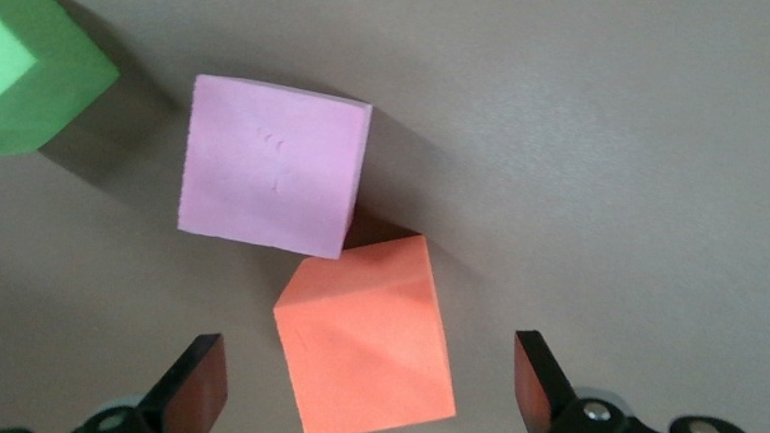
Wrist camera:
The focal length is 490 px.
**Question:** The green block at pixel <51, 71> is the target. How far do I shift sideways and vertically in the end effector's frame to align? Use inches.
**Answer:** In the end effector's frame, pointing the fingers straight at the green block at pixel <51, 71> calls for a shift of 5.0 in to the left and 3.6 in up.

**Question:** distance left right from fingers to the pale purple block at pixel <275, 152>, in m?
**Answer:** The sideways correction needed to align the end effector with the pale purple block at pixel <275, 152> is 0.036 m to the left.

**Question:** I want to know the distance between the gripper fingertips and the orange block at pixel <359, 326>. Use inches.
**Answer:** Right now, the orange block at pixel <359, 326> is 1.1 in from the gripper tips.

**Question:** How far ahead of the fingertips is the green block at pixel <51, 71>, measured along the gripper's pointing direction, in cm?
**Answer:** Along where the gripper points, the separation between its tips and the green block at pixel <51, 71> is 3.8 cm.

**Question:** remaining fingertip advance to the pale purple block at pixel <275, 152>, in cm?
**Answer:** Depth-wise, along the approach, the pale purple block at pixel <275, 152> lies in front of the fingers by 2.5 cm.

